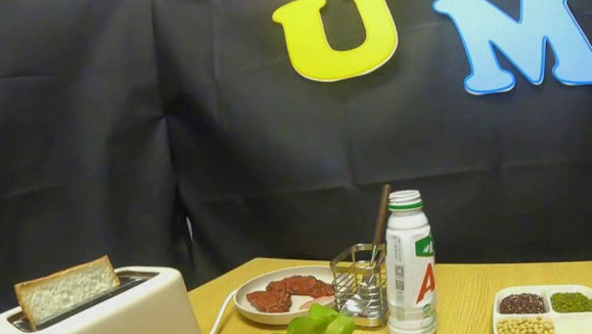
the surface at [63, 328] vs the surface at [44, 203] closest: surface at [63, 328]
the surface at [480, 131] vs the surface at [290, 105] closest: surface at [480, 131]
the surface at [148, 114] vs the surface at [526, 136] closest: surface at [526, 136]
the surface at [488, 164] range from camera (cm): 60.6
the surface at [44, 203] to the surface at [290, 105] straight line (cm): 68.5
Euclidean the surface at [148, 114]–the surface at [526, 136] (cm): 101.8
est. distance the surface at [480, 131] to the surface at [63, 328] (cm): 73.3
